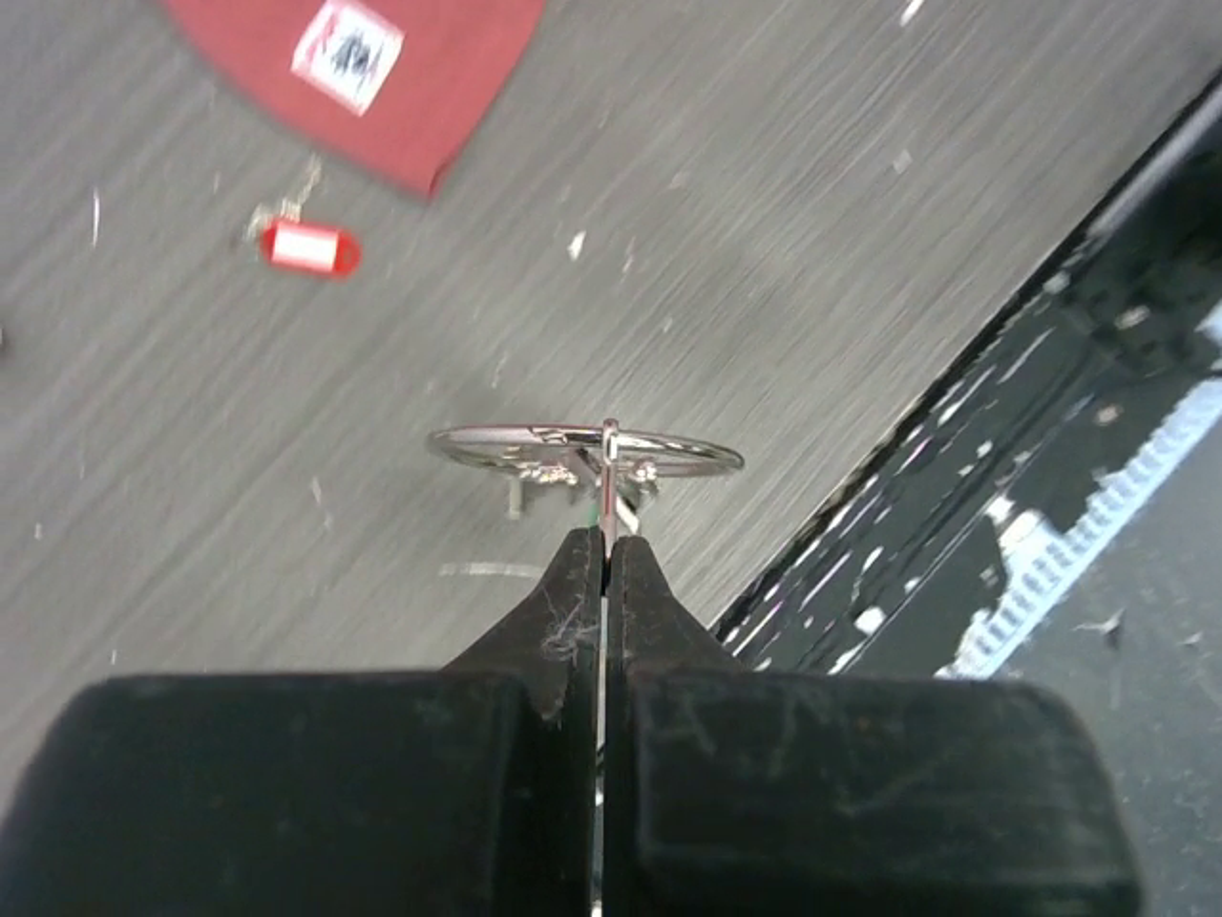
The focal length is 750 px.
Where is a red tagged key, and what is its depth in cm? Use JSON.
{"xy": [319, 249], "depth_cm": 37.6}
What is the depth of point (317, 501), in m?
0.382
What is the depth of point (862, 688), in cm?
3.5
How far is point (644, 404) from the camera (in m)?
0.396
